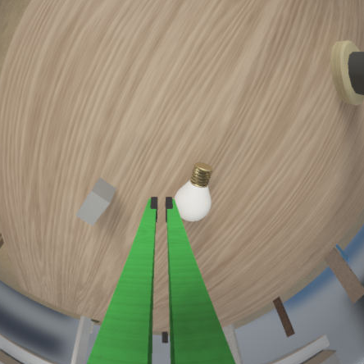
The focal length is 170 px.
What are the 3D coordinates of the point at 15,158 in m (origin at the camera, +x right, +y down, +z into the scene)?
(-0.194, -0.023, 0.132)

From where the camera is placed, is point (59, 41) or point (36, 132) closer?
point (59, 41)

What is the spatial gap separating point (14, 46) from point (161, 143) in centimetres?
19.9

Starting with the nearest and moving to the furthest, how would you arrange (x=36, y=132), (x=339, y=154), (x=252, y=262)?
(x=36, y=132), (x=339, y=154), (x=252, y=262)

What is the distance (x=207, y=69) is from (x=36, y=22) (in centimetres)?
18.1

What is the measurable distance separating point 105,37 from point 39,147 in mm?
127

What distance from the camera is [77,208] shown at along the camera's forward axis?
0.568 ft

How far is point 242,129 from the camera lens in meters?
0.15

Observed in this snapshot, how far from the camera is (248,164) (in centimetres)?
17.2

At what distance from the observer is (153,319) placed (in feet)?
1.24

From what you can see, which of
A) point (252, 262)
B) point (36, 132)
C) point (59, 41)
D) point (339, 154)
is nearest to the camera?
point (59, 41)

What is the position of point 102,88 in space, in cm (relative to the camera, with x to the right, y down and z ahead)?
(-6.6, -7.9, 12.0)

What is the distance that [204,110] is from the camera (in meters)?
0.14

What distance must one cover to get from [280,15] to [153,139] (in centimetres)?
19.4

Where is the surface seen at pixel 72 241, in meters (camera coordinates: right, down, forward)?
(-0.151, 0.087, 0.198)

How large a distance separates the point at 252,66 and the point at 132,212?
7.62 inches

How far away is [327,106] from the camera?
0.15m

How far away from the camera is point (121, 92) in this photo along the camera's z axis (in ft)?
0.41

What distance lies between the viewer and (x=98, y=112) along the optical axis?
129 millimetres

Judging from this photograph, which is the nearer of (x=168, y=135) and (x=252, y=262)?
(x=168, y=135)

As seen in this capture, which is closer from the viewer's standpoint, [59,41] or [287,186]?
[59,41]

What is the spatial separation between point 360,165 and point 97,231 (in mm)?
466

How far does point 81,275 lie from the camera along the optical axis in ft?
0.79
